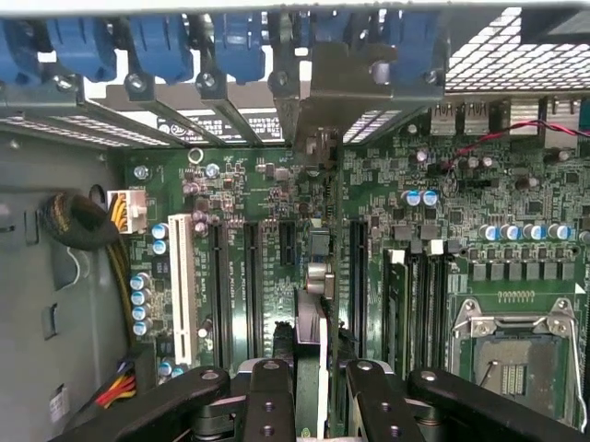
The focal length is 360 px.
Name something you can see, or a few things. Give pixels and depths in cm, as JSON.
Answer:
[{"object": "CPU socket", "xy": [516, 342], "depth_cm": 21.6}, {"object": "blue latches", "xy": [158, 47], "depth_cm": 8.6}, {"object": "gpu", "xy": [312, 332], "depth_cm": 13.2}]

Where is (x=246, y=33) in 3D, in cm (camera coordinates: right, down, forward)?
(-1.1, -4.6, 8.6)

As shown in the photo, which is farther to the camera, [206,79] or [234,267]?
[234,267]

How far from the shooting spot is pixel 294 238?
20.6cm

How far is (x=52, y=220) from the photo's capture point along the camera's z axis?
149mm

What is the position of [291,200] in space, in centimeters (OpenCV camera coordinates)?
(-0.1, -1.5, 21.2)

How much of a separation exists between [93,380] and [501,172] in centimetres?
25.4

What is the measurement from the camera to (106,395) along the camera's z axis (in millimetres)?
180

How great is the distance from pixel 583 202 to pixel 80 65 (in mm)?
255

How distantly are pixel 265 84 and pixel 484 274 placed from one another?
17.1 centimetres

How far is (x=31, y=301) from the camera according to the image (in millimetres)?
148

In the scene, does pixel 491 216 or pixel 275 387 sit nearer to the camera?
pixel 275 387

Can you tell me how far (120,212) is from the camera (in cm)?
18.5

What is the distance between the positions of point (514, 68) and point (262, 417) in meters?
0.151

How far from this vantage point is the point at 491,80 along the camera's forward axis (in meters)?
0.154

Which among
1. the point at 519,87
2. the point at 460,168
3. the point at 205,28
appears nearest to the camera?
the point at 205,28

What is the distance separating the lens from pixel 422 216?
0.212 meters

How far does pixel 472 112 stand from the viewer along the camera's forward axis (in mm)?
190
